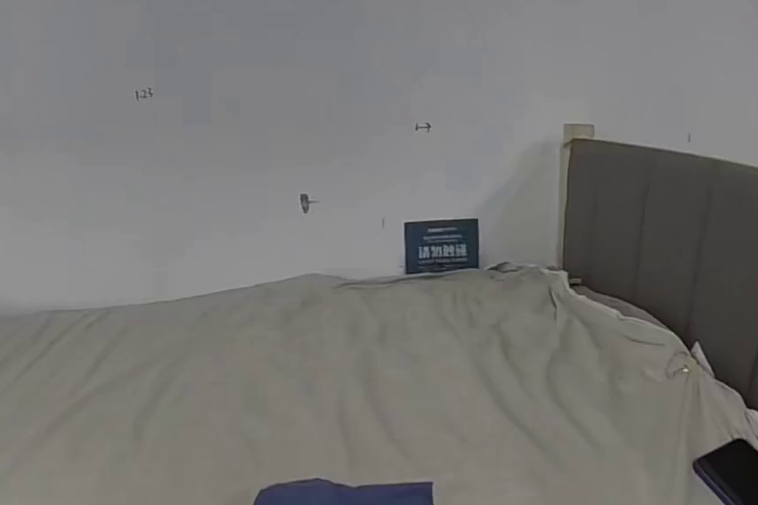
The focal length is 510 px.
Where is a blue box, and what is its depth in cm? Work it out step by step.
Location: (439, 247)
Edges: (405, 248), (478, 244)
Size in the image = √((478 − 405)² + (248 − 244)²) = 73 px
True size ≈ 17.7 cm
Depth = focal length × true size ÷ size in the image = 510 × 17.7 ÷ 73 = 123.7 cm
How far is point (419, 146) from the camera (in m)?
1.080
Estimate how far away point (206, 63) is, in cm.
97.0
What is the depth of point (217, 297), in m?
1.078
